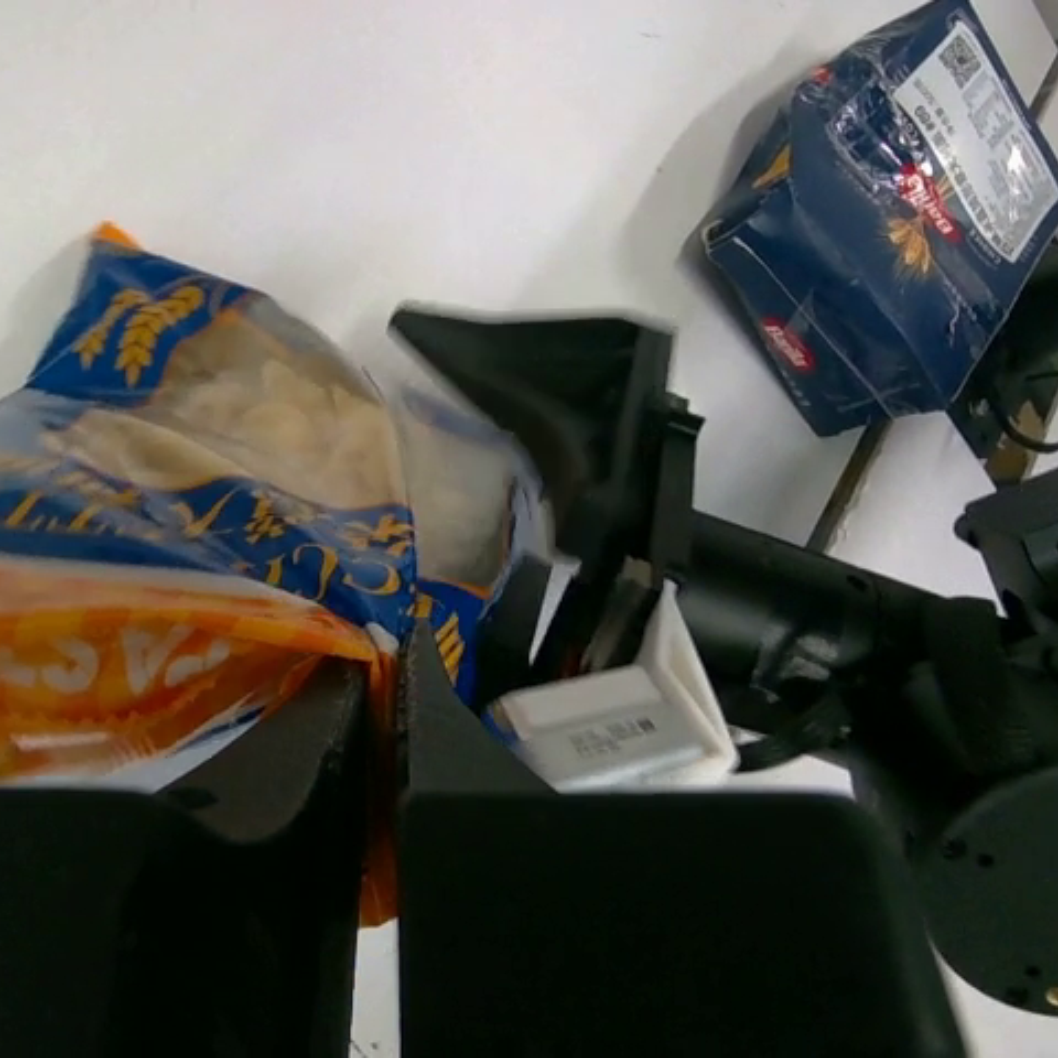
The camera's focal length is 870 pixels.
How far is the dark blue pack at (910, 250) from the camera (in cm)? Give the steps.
Actual size: about 16.7 cm
Opposite edges: (807, 76), (975, 360)
Apparent size = sqrt((975 - 807)^2 + (360 - 76)^2) = 330 px
Distance from the camera = focal length * actual size / apparent size = 870 * 16.7 / 330 = 44.0 cm
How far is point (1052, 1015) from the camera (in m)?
0.170
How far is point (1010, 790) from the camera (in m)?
0.163
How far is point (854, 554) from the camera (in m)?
0.479
